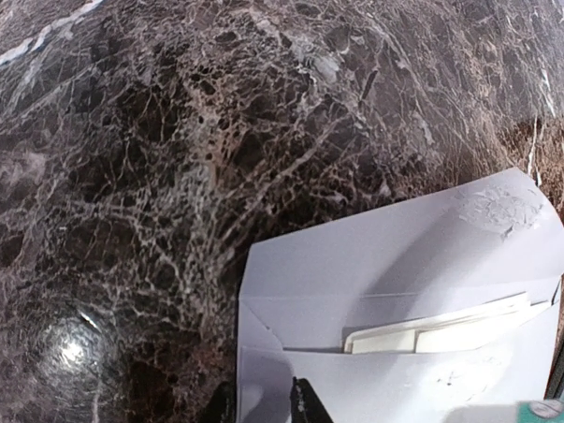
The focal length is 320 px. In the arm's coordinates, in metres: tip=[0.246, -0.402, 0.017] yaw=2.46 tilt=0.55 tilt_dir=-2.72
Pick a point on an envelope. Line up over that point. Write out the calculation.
Envelope: pixel (477, 242)
Where the gripper would land: (261, 388)
Offset right in the picture ~ 0.099 m
Offset up in the picture ~ 0.046 m
Picture right, in the arm's axes = (cos(yaw), sin(yaw)) = (cos(2.46), sin(2.46)) = (-0.777, 0.630)
Picture up, in the arm's axes = (-sin(yaw), cos(yaw)) = (-0.630, -0.777)
Move = offset right * picture right + offset up * picture up = 0.099 * (-0.777, 0.630) + 0.046 * (-0.630, -0.777) = (-0.106, 0.027) m
New position = tip + move = (0.246, -0.402) + (-0.106, 0.027) = (0.140, -0.375) m
Distance to move = sqrt((-0.106)**2 + 0.027**2) = 0.109 m
Already lined up (within 0.02 m)? 0.109 >= 0.02, so no
